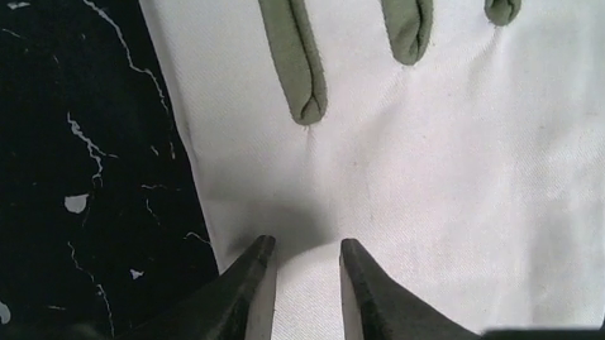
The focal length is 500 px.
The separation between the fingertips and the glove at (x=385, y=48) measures 66 millimetres.
